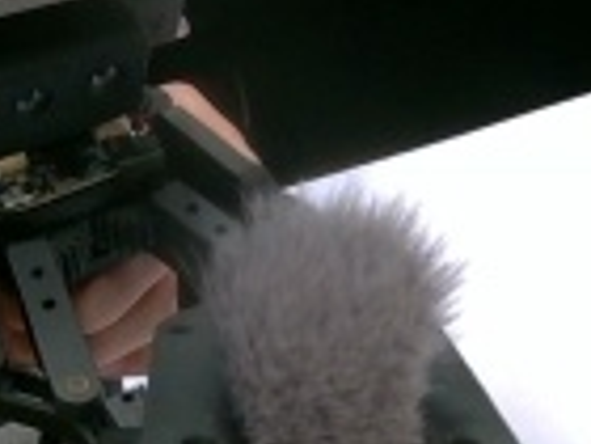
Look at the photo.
Question: Point (550,78) and point (584,302): which of them is farther from the lens?
Answer: point (550,78)

Question: Say whether point (331,399) is located less than 40 millimetres from the camera that shot this.
Answer: nope

Question: How far is point (162,238) from point (572,327)?
Answer: approx. 192 millimetres

Question: How far does the camera sit from point (90,302)?
Answer: approx. 247 millimetres

Question: Please compare point (111,209) and point (572,327) and say which is nearer to the camera.
Answer: point (111,209)

